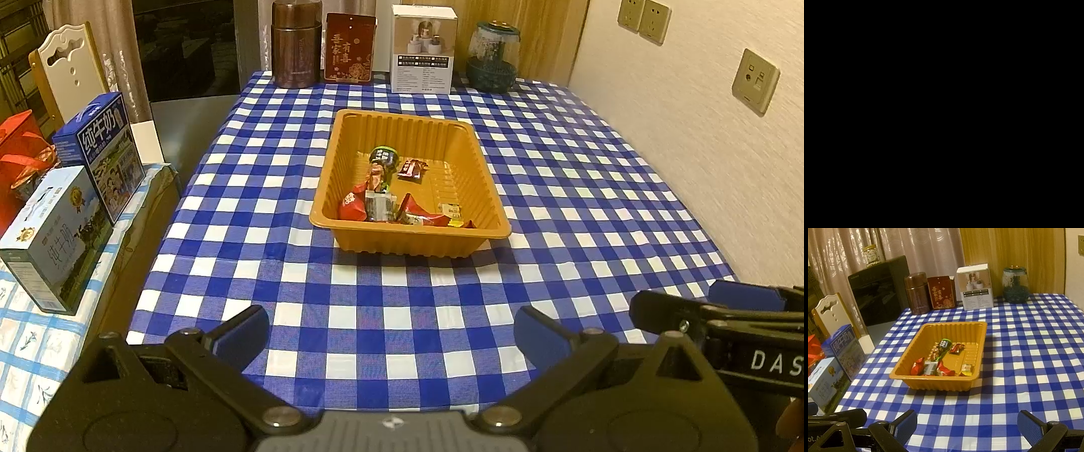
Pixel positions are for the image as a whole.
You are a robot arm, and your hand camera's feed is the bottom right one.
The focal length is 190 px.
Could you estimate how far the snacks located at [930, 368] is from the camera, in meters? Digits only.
0.500
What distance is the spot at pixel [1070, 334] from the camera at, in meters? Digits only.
0.534
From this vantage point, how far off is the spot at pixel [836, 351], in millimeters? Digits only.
946
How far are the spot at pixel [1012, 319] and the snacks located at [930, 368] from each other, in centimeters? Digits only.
38.7
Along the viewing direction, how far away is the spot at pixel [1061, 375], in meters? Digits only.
0.398
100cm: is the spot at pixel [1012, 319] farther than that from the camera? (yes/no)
No
